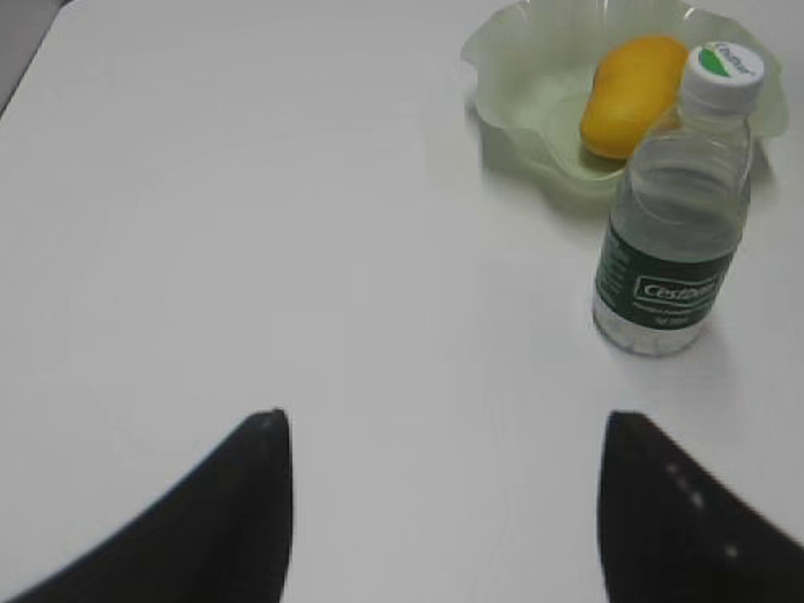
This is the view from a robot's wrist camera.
Pushing the pale green plate at pixel (x=535, y=56) to the bottle at pixel (x=682, y=190) moves it, in depth from the camera, closer
The pale green plate at pixel (x=535, y=56) is placed, relative to the bottle at pixel (x=682, y=190), to the left in this shot.
Vertical direction of the bottle at pixel (x=682, y=190) from the pale green plate at pixel (x=535, y=56) in the frame: down
